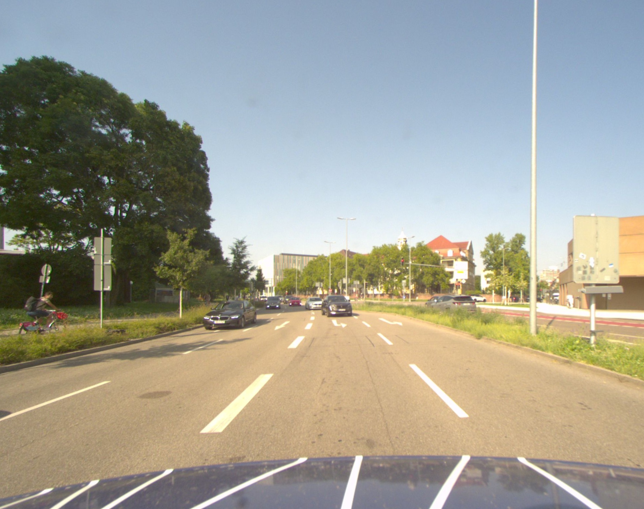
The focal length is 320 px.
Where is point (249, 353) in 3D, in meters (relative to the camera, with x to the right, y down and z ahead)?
(-2.14, 3.01, 9.55)

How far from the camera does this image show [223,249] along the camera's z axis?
32.5 metres

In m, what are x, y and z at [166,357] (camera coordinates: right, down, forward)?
(-4.52, 3.07, 9.57)

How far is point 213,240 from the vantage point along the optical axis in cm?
3284

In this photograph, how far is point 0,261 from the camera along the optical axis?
30.6 meters

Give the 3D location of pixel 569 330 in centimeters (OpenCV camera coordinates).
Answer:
(1141, 344, 1302)

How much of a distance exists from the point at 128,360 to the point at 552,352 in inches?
439

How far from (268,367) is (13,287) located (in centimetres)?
3066

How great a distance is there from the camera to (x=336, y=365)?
7.35 metres

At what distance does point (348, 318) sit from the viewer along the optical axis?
21980mm

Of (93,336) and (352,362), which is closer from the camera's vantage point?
(352,362)

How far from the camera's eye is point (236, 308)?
64.3 ft

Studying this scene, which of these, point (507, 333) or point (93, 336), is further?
point (93, 336)

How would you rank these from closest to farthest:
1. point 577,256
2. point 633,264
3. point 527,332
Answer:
point 577,256 → point 527,332 → point 633,264

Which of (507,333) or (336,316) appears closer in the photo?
(507,333)

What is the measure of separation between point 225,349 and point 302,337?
3.18m

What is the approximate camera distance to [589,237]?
6.85 metres

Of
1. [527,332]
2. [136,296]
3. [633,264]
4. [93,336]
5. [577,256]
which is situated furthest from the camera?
[136,296]

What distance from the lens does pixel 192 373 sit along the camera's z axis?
7.33 meters

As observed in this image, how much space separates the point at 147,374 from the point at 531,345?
9.32 meters

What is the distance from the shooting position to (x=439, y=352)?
8.39 m

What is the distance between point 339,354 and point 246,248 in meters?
22.5

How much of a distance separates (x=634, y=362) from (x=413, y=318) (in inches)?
525
